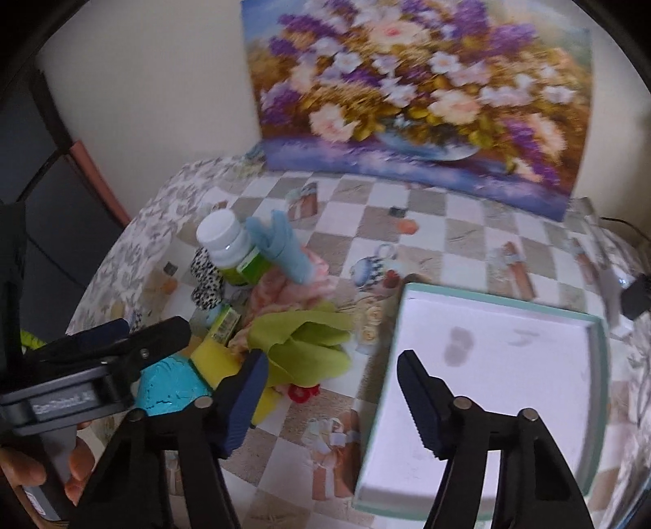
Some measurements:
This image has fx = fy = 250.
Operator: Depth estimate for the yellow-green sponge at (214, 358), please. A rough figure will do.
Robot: around 17 centimeters
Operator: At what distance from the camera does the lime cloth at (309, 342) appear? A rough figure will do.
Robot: around 20 centimeters
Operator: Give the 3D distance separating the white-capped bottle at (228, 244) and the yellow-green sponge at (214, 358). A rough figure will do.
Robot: around 13 centimeters
